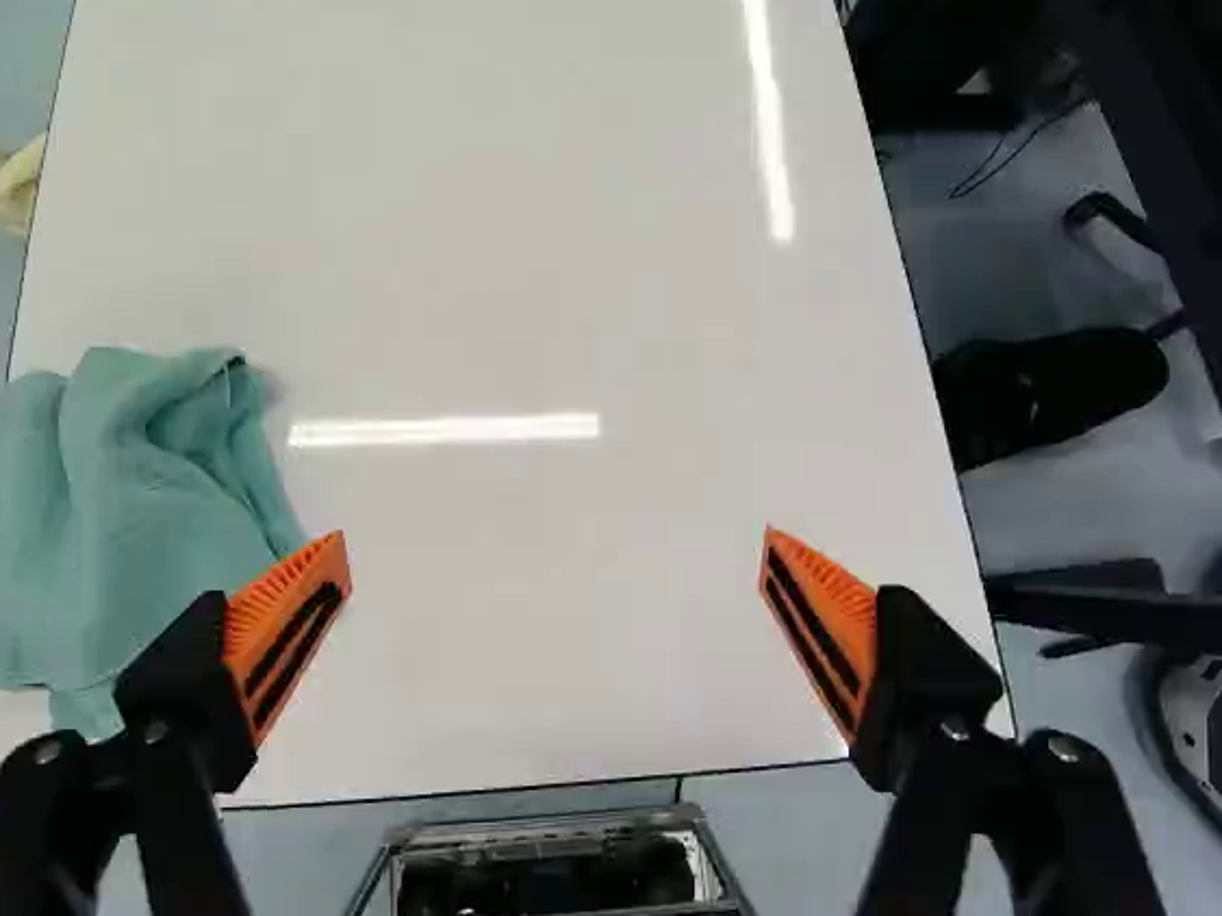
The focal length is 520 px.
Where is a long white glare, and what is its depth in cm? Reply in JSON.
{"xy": [769, 94], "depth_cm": 37.4}
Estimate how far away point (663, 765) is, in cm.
27.8
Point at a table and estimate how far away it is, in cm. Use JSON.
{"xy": [485, 215], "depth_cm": 35.8}
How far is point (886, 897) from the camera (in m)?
0.076
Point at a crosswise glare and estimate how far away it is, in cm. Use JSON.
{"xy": [446, 430], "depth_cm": 32.1}
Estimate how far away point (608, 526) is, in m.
0.303
